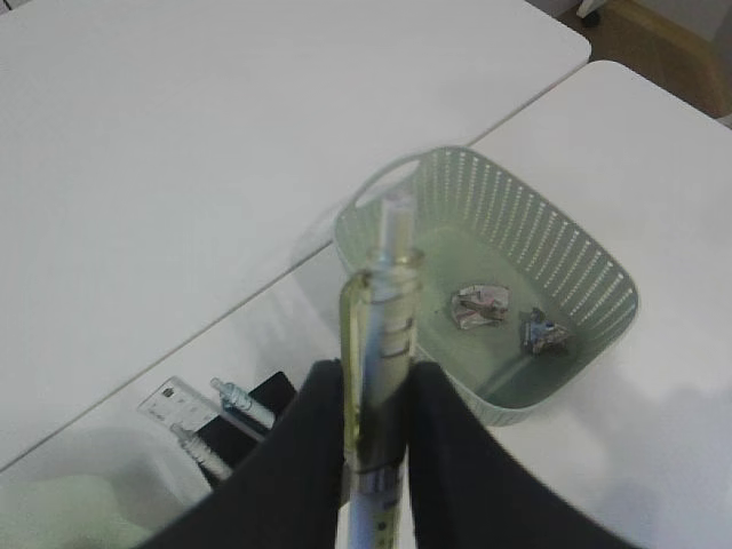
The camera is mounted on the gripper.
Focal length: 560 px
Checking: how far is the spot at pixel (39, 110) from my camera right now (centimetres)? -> I'd say 65 centimetres.
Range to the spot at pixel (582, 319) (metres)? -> 0.46 metres from the camera.
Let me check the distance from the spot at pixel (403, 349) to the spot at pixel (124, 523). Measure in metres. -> 0.35 metres or so.
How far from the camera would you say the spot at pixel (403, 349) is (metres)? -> It's 0.11 metres away.
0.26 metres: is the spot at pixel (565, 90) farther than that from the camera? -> yep
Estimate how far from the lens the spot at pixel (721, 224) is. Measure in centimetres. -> 51 centimetres.
